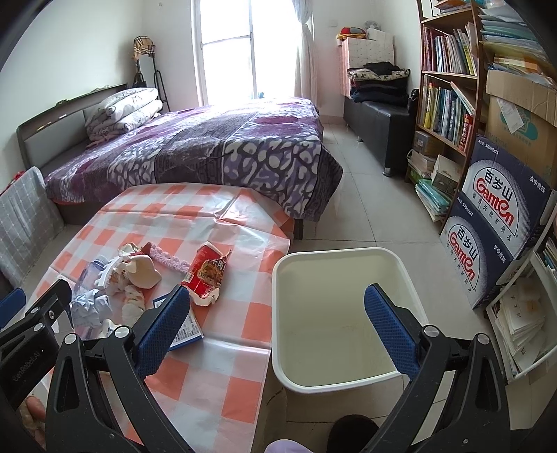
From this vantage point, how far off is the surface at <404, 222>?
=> Approximately 818 millimetres.
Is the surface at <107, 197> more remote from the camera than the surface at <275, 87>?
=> No.
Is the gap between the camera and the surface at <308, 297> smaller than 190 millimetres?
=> No.
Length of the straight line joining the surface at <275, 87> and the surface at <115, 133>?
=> Approximately 1853 millimetres.
